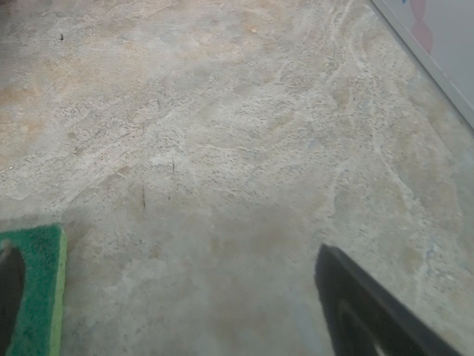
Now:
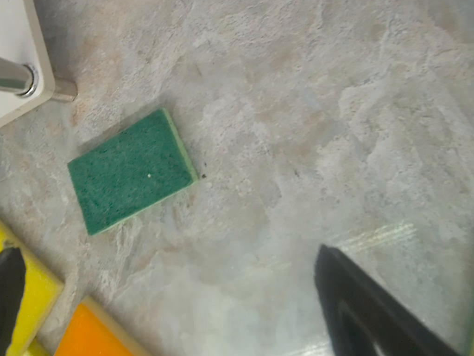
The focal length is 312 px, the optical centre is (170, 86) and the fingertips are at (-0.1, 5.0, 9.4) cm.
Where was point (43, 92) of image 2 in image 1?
out of view
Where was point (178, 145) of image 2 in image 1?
[52, 316]
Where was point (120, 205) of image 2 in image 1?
out of view
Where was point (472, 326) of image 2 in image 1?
out of view
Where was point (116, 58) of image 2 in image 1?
[33, 127]
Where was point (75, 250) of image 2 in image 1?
out of view
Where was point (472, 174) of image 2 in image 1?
out of view
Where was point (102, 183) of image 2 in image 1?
out of view
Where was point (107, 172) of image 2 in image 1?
out of view
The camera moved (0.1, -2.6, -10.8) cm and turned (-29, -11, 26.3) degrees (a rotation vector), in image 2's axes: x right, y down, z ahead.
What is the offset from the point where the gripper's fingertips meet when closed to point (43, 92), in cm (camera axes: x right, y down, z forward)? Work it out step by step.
In image 1: out of view, so can't triangulate
Depth by eye ~ 28.5 cm
Right of the camera = (x - centre x) * depth / focal length = (43 - 170) * 28.5 / 312 = -11.6 cm
Down from the camera = (y - centre y) * depth / focal length = (92 - 86) * 28.5 / 312 = 0.5 cm
Offset = (right, down, depth) - fingertips = (-11.6, 0.5, 28.5) - (-0.1, 5.0, 9.4) = (-11.5, -4.5, 19.1) cm
Between the fingers? no
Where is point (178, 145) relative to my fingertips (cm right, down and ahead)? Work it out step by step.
In image 1: (52, 316)
Lens distortion: small, but non-square pixels can throw off triangulation
Depth by eye ~ 28.0 cm
Right of the camera ~ 0.7 cm
Down from the camera ~ 4.9 cm
Offset = (right, down, depth) - fingertips = (0.7, 4.9, 28.0) - (-0.1, 5.0, 9.4) = (0.8, -0.1, 18.6) cm
Between the fingers? no
